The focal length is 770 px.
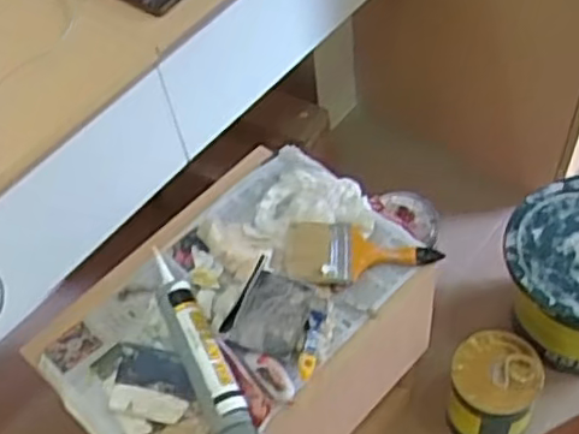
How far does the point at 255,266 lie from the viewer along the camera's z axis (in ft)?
3.37

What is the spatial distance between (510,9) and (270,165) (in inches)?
27.95

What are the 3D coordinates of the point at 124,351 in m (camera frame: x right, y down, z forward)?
(-0.227, 0.186, 1.061)

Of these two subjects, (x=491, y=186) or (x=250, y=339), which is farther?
(x=491, y=186)

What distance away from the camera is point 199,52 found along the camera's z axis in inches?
41.27

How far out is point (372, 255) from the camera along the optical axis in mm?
1080

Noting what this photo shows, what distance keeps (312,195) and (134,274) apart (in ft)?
0.94

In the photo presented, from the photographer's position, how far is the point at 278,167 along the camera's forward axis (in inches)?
47.01

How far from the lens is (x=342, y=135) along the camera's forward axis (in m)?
1.57

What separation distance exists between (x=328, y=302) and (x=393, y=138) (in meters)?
0.67

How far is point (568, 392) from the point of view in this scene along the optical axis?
1.46 m

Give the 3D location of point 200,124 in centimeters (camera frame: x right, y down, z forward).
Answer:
(-13.1, -13.6, 114.0)

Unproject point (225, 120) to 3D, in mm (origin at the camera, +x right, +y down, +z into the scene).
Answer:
(-96, -145, 1168)

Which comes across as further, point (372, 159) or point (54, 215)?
point (372, 159)

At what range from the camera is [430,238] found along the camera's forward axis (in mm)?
1479

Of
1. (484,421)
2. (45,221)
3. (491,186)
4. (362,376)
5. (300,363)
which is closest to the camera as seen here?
(300,363)

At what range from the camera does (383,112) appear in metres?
1.58

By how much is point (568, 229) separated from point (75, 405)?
0.85 m

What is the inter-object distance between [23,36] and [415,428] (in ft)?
3.22

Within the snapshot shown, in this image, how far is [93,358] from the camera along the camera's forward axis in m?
1.06

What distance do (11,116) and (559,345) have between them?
102.3 centimetres

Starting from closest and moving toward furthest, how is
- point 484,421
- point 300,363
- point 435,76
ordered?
point 300,363
point 484,421
point 435,76

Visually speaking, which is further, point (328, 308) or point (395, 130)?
point (395, 130)
